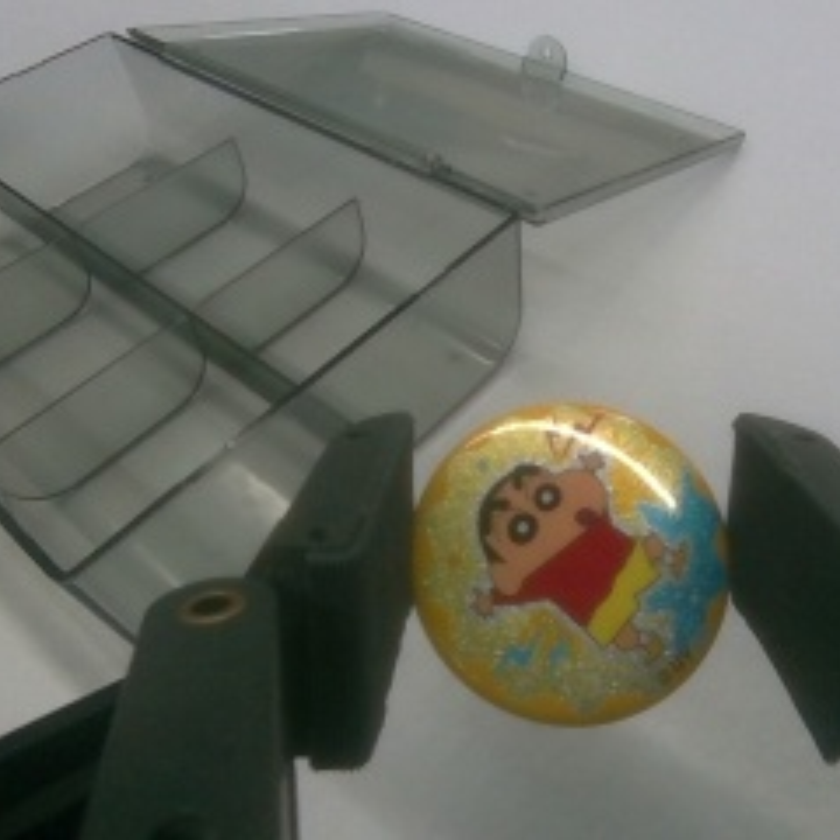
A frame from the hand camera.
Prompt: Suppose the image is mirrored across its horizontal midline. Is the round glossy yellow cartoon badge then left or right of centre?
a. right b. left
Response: a

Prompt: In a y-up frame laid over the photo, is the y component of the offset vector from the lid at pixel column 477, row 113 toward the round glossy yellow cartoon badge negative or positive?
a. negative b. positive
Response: a

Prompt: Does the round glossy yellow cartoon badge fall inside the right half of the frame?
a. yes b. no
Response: a

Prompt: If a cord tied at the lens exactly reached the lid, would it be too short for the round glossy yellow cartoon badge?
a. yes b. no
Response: b

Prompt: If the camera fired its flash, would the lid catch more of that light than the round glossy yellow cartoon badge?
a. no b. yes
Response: a

